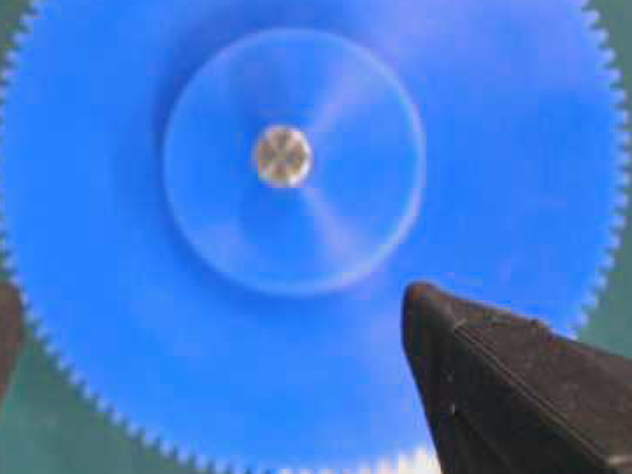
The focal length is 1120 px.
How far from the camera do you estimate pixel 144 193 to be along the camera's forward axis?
277 mm

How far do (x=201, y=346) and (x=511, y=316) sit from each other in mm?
147

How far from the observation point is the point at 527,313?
0.266 meters

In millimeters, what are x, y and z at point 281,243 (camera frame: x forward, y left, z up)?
(267, 8, -1)

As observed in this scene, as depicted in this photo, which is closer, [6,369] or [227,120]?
[6,369]

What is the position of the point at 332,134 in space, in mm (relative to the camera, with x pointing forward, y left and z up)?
(268, -4, 25)

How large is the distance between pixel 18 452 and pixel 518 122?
175 mm

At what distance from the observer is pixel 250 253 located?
26.8cm

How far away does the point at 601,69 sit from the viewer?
0.886ft

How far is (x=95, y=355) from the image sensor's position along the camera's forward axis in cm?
28.0

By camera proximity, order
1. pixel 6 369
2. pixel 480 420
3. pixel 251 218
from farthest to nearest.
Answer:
pixel 251 218 → pixel 6 369 → pixel 480 420

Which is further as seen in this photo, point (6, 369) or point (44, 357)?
point (44, 357)

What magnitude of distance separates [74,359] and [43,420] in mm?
58

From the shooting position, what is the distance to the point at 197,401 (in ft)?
0.913

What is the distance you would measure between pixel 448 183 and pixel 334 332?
4.5 cm

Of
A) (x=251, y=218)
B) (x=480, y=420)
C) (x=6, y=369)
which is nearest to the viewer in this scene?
(x=480, y=420)

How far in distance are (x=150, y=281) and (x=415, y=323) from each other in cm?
13.5

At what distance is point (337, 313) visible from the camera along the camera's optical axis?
0.893 feet

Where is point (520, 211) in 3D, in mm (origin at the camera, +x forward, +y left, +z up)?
(268, -48, 6)

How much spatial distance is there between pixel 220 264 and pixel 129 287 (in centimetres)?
2.7

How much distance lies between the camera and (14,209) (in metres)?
0.280

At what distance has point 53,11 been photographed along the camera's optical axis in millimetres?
281

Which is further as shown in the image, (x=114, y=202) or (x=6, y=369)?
(x=114, y=202)
